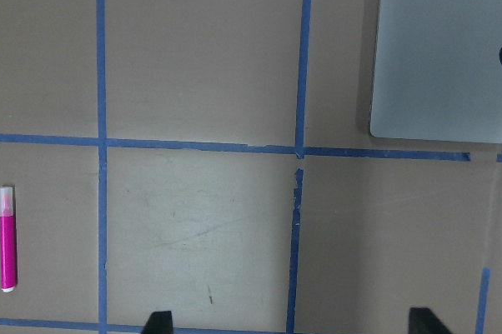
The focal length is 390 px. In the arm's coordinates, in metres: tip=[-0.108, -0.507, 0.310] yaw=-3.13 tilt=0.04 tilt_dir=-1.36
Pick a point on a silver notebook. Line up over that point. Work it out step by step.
Silver notebook: pixel (448, 56)
Spot straight below the gripper: (272, 206)
Offset right in the picture ~ 0.204 m
Offset up in the picture ~ 0.174 m
Picture right, in the arm's axes = (cos(yaw), sin(yaw)) = (cos(-3.13), sin(-3.13)) = (-1.000, -0.012)
Picture up, in the arm's axes = (-sin(yaw), cos(yaw)) = (0.012, -1.000)
Move = offset right * picture right + offset up * picture up = 0.204 * (-1.000, -0.012) + 0.174 * (0.012, -1.000) = (-0.202, -0.176) m
Target = tip + move = (-0.108, -0.507) + (-0.202, -0.176) = (-0.310, -0.683) m
Distance to move = sqrt((-0.202)**2 + (-0.176)**2) = 0.268 m
Lined up already (within 0.02 m)? 0.268 >= 0.02, so no
